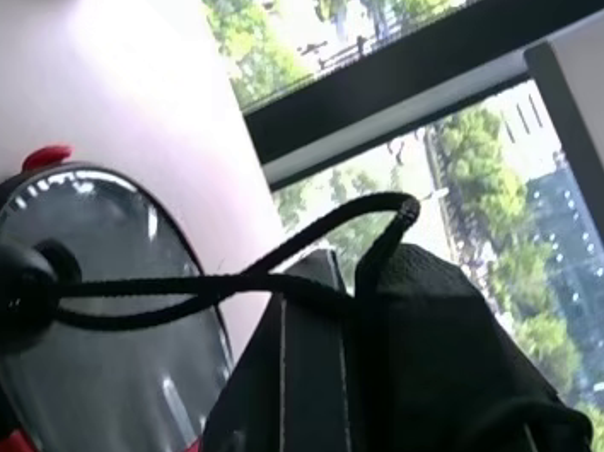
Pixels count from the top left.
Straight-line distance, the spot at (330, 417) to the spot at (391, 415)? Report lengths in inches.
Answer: approx. 0.2 inches
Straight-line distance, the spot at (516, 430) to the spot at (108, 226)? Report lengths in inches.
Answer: approx. 11.9 inches
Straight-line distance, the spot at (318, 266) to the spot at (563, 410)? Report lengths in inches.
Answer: approx. 1.4 inches
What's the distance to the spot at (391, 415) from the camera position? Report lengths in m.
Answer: approx. 0.063 metres
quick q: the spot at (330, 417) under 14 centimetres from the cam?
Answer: yes
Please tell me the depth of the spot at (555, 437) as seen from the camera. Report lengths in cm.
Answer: approx. 6.2 centimetres
